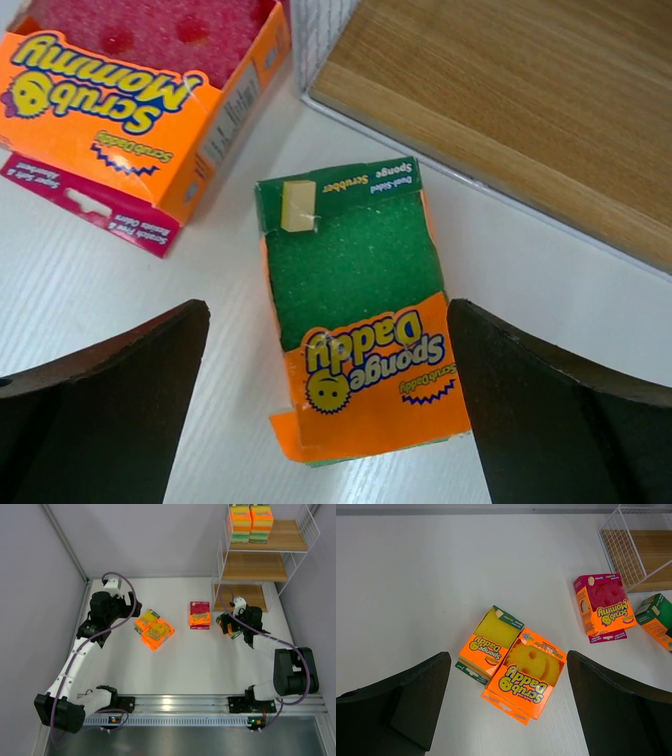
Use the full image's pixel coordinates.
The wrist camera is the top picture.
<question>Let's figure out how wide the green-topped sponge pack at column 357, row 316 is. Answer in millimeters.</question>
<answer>69</answer>
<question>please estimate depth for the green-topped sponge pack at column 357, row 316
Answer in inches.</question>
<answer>6.5</answer>
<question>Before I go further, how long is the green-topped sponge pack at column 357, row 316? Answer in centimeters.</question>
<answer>11.5</answer>
